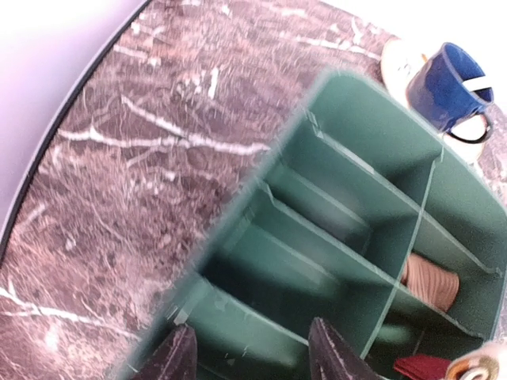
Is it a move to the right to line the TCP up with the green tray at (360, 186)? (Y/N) Y
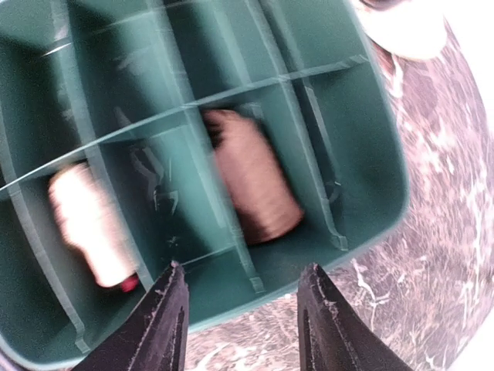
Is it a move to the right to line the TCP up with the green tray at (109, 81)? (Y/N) N
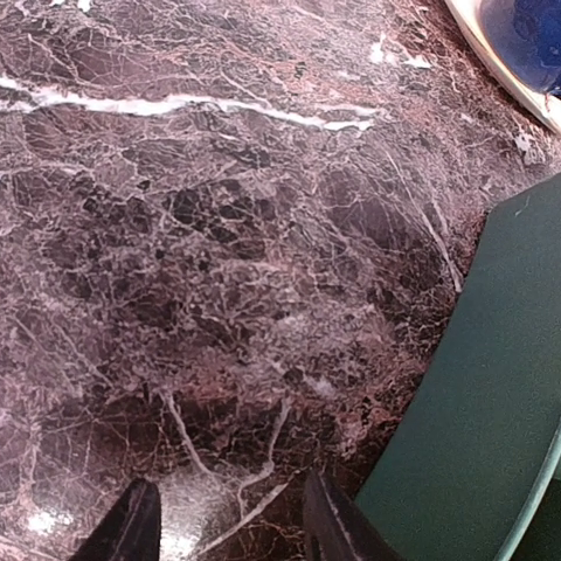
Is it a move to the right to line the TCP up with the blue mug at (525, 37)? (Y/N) Y
